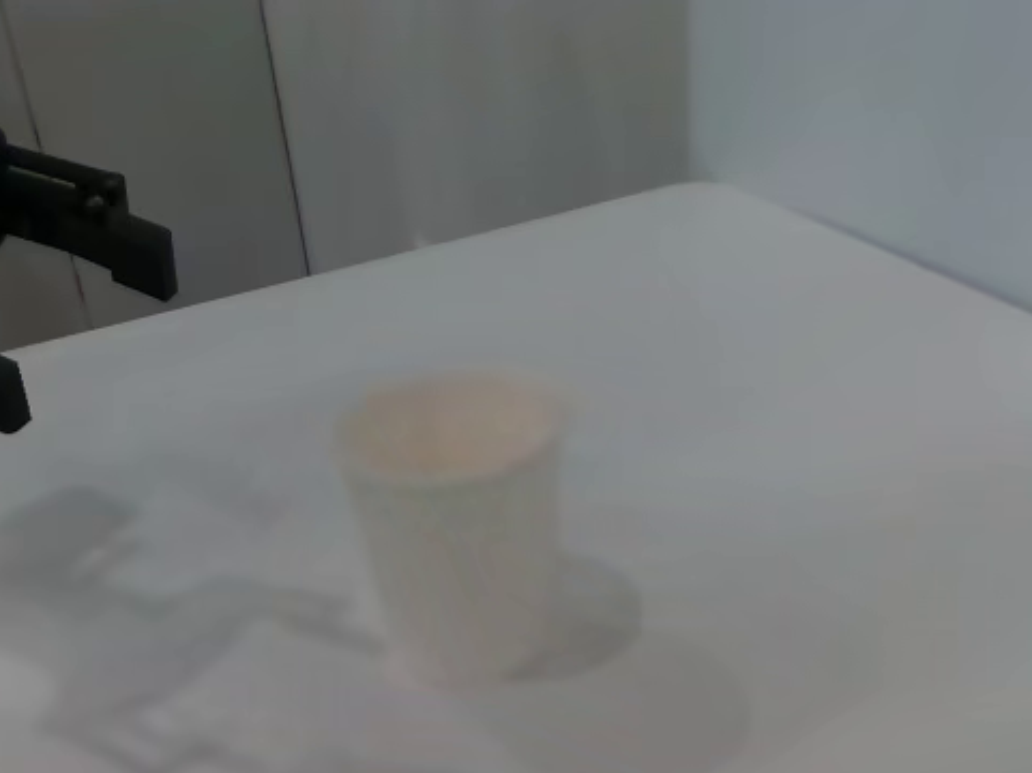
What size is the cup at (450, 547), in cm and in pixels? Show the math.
True size ≈ 9.9 cm
Endpoints: (450, 374), (450, 683)
Size in the image = 683 - 374 = 309 px
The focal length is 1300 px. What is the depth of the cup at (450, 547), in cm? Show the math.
Depth = focal length × true size / size in the image = 1300 × 9.9 / 309 = 41.7 cm
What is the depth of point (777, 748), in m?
0.378
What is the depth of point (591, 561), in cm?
46.5
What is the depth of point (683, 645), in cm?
42.1
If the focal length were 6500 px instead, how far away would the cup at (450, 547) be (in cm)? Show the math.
Depth = focal length × true size / size in the image = 6500 × 9.9 / 309 = 208.3 cm
